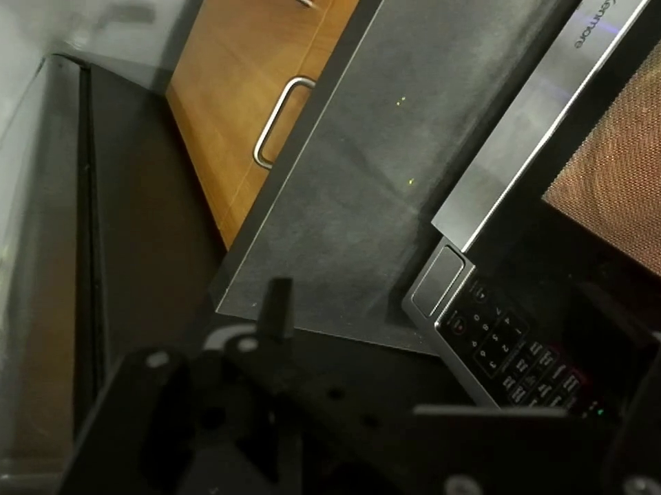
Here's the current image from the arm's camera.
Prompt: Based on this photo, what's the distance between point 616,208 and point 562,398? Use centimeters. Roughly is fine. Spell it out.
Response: Fifteen centimetres

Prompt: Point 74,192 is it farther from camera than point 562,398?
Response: Yes

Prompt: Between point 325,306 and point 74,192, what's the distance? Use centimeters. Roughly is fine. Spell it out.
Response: Thirty-six centimetres

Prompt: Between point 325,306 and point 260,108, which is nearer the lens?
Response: Point 325,306

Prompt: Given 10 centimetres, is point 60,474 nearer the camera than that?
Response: No

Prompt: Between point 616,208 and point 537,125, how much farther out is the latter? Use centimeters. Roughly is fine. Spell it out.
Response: Seven centimetres

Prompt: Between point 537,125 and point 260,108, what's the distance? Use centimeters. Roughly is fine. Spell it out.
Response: Thirty-five centimetres

